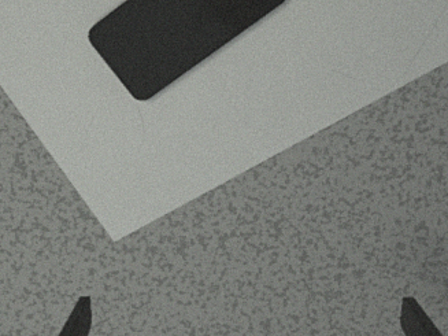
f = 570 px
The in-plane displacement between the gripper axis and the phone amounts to 0.028 m left and 0.061 m up.
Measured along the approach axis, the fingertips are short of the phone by 0.289 m.
